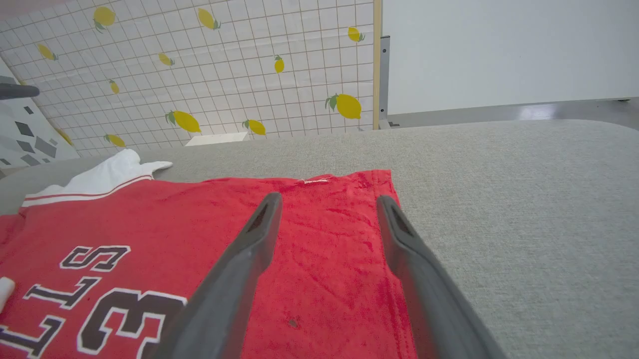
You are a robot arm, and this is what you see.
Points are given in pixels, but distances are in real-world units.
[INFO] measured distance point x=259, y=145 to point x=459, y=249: 28 centimeters
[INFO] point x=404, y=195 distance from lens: 23 centimeters
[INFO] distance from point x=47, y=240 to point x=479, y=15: 115 centimeters
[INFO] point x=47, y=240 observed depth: 24 centimeters
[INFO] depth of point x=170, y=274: 19 centimeters
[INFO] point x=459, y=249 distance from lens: 18 centimeters
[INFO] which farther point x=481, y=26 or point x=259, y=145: Point x=481, y=26
